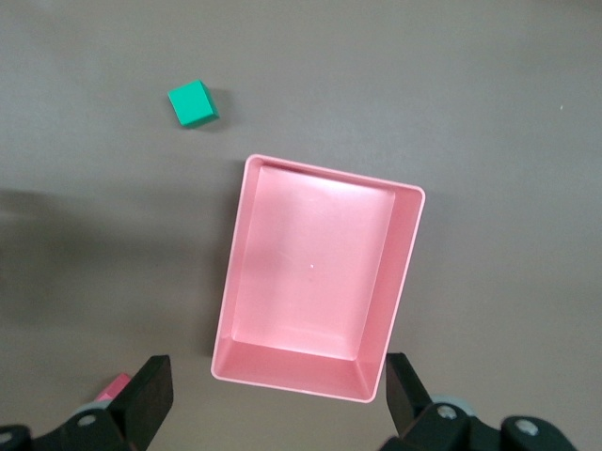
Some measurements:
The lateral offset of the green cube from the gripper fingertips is 5.5 in to the left.
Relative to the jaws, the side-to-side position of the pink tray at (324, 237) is 2.0 in to the right.
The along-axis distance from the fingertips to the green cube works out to 14.7 in.
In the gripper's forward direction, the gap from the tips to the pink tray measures 17.0 in.
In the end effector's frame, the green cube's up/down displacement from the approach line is 7.3 in up.
